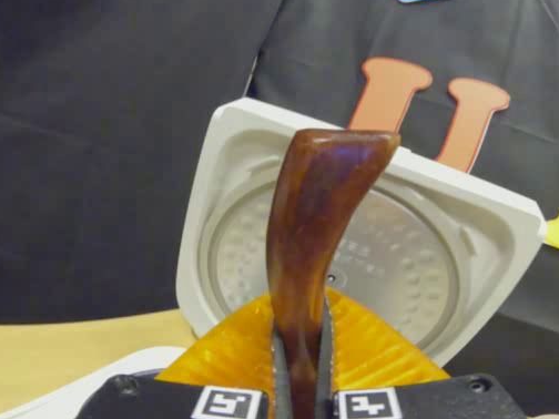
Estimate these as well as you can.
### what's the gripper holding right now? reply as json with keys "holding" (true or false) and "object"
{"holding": true, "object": "curved brown wooden handle"}

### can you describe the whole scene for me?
a gripper with amber fingers is holding a glossy brown, curved wooden handle up close to the camera. behind it is a white lid-like piece with a round metal plate inside, and two orange handle-shaped things stick out past it. most of the background is black cloth, with a tan surface and a white edge at the lower left.

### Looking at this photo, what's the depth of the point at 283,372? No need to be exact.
about 95 mm

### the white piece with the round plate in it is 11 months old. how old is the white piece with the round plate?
11 months old

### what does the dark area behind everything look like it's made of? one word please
fabric

